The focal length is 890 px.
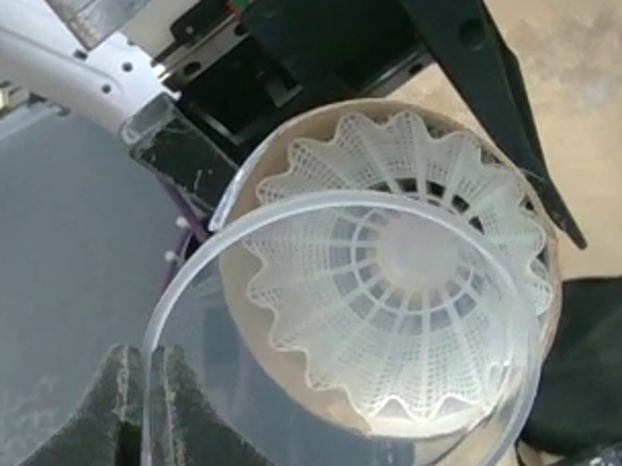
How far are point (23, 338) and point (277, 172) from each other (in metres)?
0.60

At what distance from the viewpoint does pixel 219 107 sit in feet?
0.99

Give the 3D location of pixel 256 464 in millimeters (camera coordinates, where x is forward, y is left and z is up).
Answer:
(91, 6, -24)

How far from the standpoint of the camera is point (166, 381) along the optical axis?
0.12 metres

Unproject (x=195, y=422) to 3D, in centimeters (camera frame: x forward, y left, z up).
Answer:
(10.3, 1.4, -2.2)

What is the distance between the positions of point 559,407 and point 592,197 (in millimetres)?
135

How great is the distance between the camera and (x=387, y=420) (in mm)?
182

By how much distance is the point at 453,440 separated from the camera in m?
0.18

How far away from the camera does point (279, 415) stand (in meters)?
0.18

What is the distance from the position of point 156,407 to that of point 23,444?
620 millimetres

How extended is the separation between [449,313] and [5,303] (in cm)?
66.7

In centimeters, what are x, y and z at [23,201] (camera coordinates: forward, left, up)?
(84.1, 28.2, 3.1)

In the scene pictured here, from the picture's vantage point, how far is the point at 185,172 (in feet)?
0.92

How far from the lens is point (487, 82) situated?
0.922 feet

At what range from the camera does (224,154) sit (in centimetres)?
28.0

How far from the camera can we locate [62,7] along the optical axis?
0.22 m

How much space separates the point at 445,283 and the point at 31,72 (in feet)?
1.35
